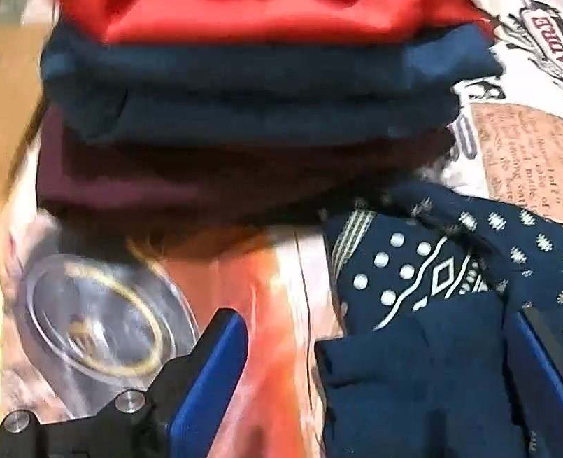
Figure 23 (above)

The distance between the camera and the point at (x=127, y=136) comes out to 202 mm.
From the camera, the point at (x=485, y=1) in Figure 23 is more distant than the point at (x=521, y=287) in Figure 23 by 292 mm.
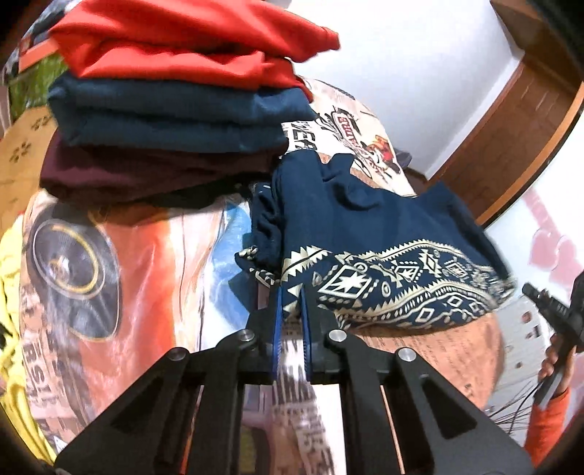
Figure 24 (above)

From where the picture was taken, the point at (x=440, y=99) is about 1308 mm away.
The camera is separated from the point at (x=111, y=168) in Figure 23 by 220 mm.
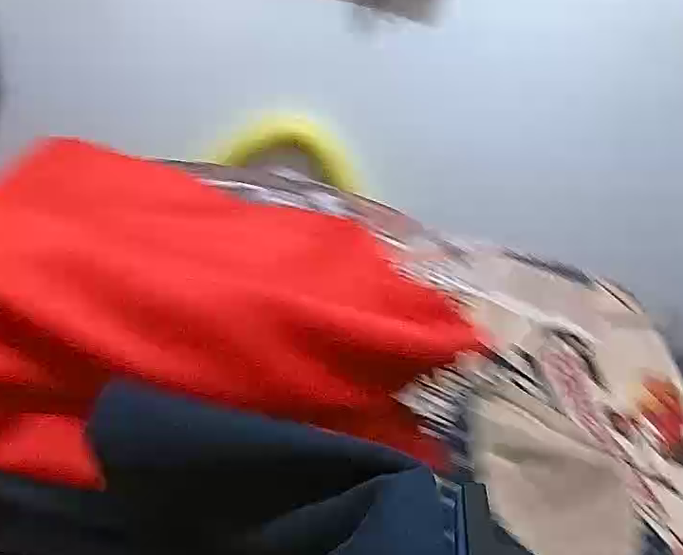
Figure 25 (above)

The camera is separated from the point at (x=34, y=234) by 205 mm.
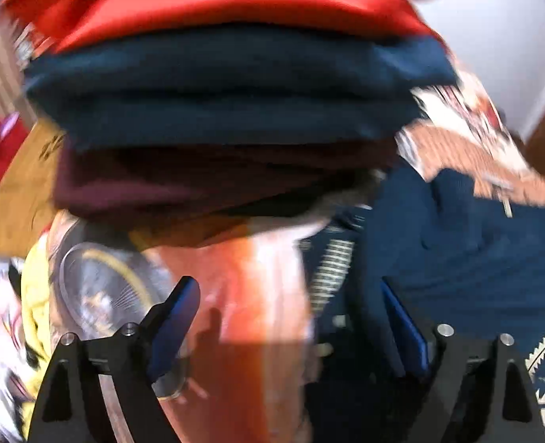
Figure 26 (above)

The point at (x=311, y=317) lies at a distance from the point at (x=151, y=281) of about 118 mm.
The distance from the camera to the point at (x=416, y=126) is 232 mm.
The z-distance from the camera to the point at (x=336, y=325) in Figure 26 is 136 mm.
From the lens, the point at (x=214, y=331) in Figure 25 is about 209 mm away.
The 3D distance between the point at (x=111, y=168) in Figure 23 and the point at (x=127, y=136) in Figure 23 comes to 27 mm.
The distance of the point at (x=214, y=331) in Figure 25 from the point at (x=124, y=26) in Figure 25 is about 1370 mm.
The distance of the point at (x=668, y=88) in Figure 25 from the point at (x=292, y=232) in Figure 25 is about 1444 mm.
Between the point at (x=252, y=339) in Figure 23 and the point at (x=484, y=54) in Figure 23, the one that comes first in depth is the point at (x=484, y=54) in Figure 23.
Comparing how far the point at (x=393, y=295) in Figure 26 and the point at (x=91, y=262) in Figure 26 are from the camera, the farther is the point at (x=91, y=262) in Figure 26.
